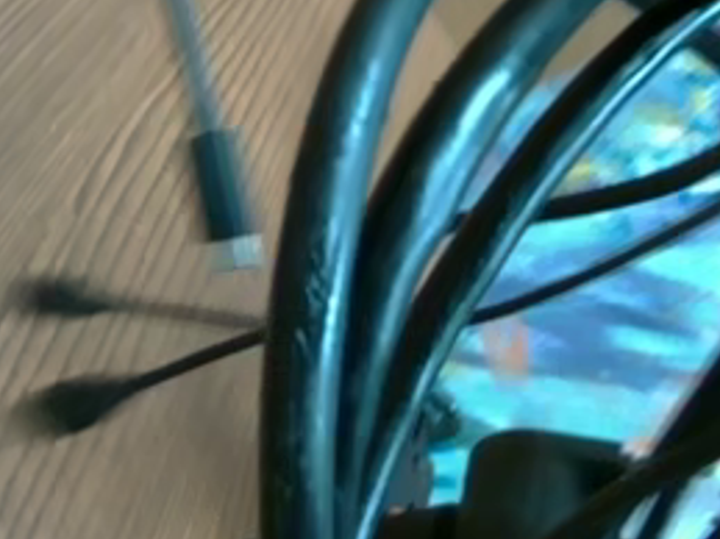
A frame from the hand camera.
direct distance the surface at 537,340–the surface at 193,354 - 73.1 centimetres
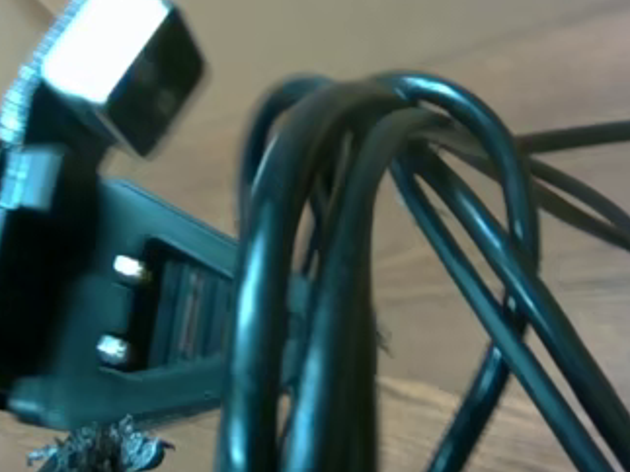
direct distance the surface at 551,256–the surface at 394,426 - 16.1 centimetres
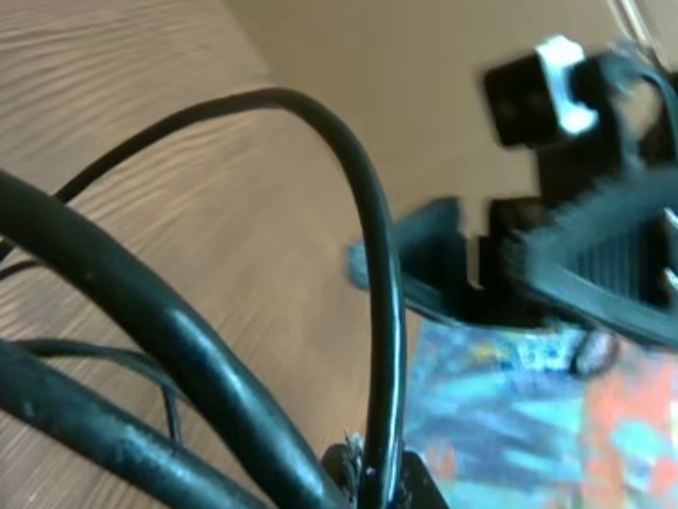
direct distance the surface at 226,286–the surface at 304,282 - 12.9 centimetres
